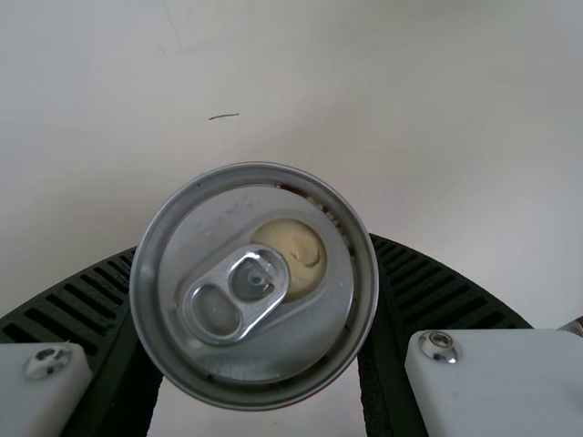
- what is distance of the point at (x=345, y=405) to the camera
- Depth: 0.223 meters.
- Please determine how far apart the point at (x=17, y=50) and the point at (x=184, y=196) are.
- They're about 0.276 meters apart.
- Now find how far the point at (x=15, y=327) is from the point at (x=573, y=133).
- Straight line: 0.375 meters.
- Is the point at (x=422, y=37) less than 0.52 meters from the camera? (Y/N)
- Y
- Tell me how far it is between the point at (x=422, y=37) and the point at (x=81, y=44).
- Close to 0.277 meters.
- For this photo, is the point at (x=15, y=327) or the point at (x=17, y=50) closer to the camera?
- The point at (x=15, y=327) is in front.
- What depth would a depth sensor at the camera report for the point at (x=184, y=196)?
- The camera is 0.092 meters from the point at (x=184, y=196).
